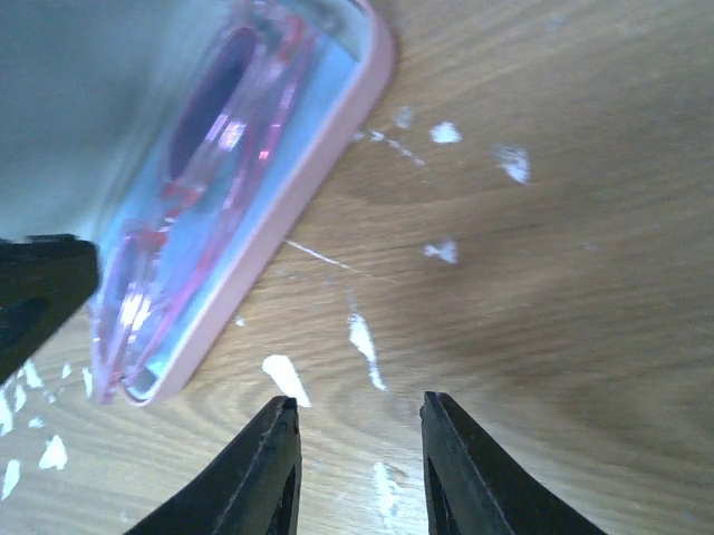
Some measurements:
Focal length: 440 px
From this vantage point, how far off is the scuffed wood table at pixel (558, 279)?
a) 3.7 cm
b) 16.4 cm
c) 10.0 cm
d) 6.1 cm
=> c)
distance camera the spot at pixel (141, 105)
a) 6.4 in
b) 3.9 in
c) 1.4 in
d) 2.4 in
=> a)
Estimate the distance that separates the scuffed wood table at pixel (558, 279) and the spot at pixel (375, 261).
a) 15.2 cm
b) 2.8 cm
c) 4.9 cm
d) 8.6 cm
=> c)
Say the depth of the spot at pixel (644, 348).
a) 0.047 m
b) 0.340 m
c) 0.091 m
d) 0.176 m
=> c)
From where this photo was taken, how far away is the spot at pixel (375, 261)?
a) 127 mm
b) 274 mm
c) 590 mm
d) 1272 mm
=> a)
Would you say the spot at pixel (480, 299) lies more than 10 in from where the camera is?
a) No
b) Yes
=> a)
